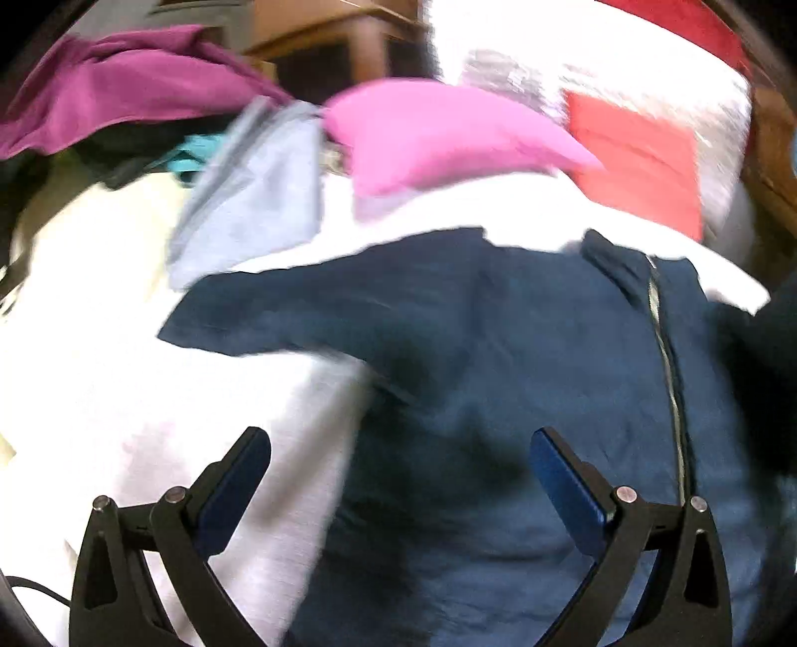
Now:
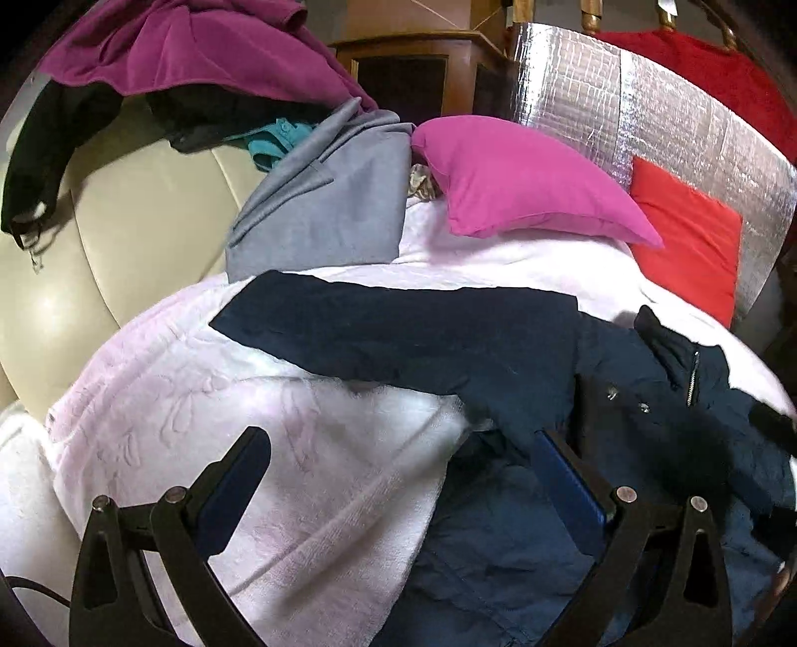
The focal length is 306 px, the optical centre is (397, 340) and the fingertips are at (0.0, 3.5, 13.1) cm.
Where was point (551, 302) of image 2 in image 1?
[457, 238]
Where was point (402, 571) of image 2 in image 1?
[317, 537]
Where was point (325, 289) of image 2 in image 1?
[252, 281]
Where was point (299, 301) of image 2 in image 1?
[231, 298]
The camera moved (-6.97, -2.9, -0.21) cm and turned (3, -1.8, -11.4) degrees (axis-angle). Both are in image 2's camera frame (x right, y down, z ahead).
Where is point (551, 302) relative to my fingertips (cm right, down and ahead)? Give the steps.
Match in image 1: (457, 238)
Lens distortion: too large to triangulate
Depth by eye ≈ 24.7 cm
Right of the camera ≈ 13.7 cm
Down from the camera ≈ -3.4 cm
Offset = (right, down, depth) - fingertips = (13.7, -3.4, 24.7) - (0.0, 3.5, 13.1) = (13.7, -6.9, 11.6) cm
Is that point where the fingertips would close? no
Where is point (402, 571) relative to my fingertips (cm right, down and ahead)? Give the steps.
Match in image 1: (317, 537)
Lens distortion: too large to triangulate
Depth by eye ≈ 14.8 cm
Right of the camera ≈ 0.3 cm
Down from the camera ≈ 14.1 cm
Offset = (right, down, depth) - fingertips = (0.3, 14.1, 14.8) - (0.0, 3.5, 13.1) = (0.3, 10.6, 1.7) cm
Is that point where the fingertips would close? no
